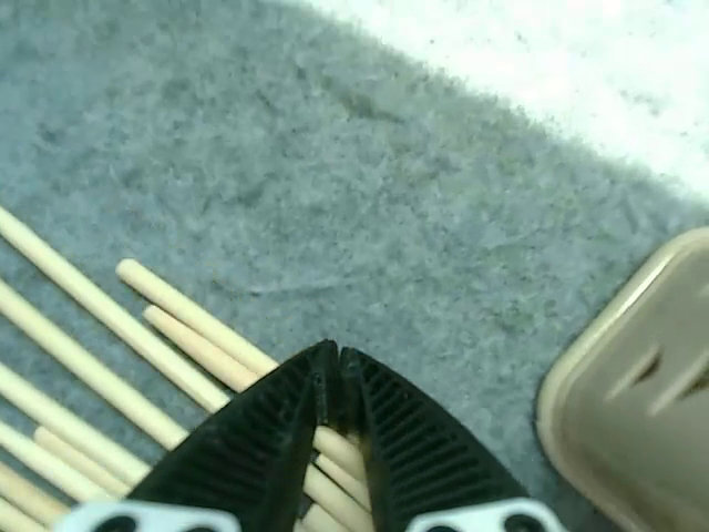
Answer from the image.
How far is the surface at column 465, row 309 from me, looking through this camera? Maybe 12.3 cm.
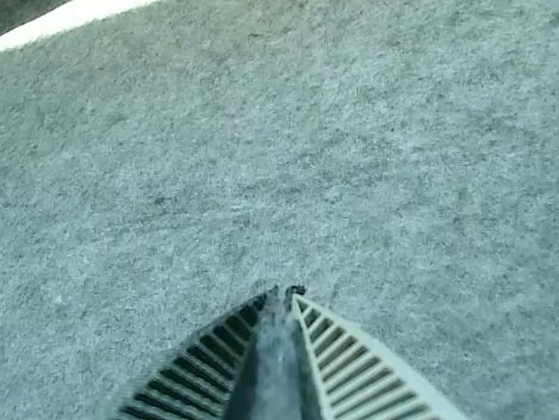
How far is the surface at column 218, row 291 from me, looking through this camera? Maybe 20.8 cm.
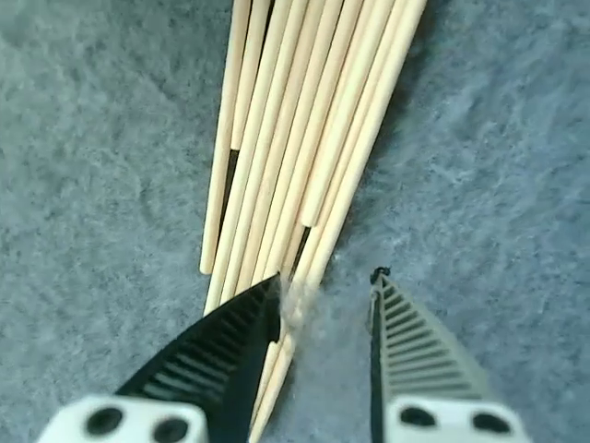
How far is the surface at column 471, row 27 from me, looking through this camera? Maybe 13.5 cm.
